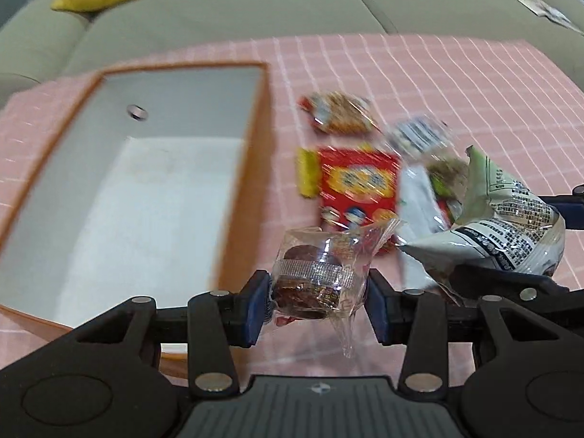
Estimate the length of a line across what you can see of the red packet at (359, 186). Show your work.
Real size ≈ 8.0 cm
Edges: (319, 190), (397, 183)
Size in the image = sqrt((397 - 319)^2 + (190 - 183)^2) = 78 px
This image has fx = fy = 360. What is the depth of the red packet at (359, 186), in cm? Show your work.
Distance = focal length * real size / size in the image = 360 * 8.0 / 78 = 36.9 cm
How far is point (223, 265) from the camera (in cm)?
21.2
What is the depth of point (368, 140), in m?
0.437
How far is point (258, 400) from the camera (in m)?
0.053
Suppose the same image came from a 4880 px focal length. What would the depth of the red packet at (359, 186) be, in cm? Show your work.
Distance = focal length * real size / size in the image = 4880 * 8.0 / 78 = 500.5 cm
